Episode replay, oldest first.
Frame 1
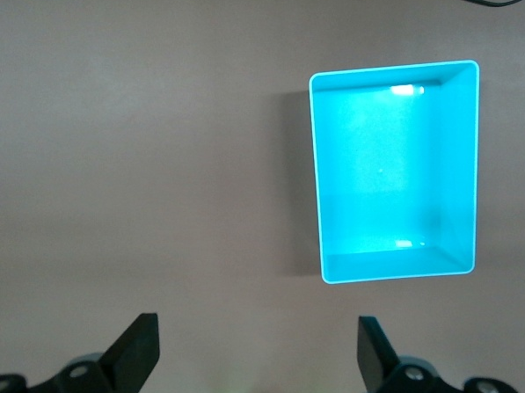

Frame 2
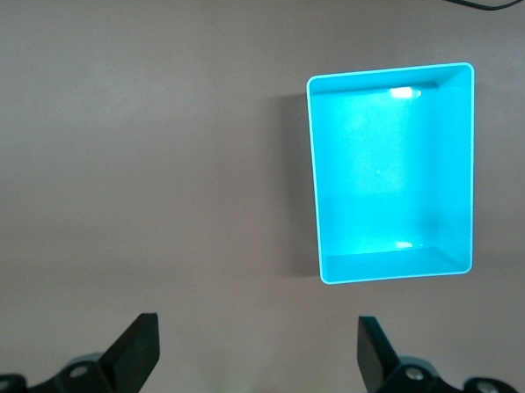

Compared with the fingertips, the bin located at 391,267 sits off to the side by 19 centimetres right.
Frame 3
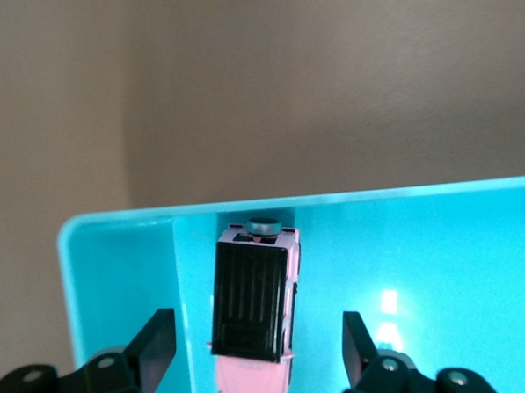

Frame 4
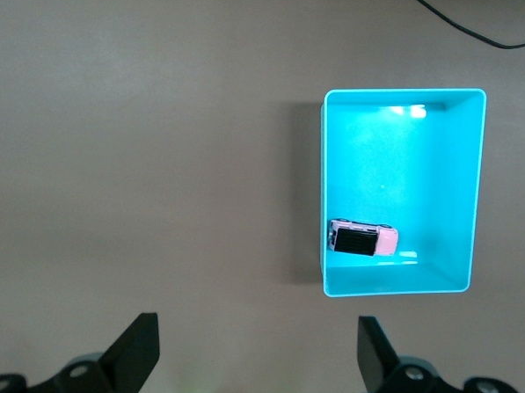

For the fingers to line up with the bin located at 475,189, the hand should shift 29 centimetres right.
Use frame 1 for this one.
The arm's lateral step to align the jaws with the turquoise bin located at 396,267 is 20 centimetres right.
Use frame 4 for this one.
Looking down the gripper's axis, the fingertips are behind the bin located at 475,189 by 33 centimetres.
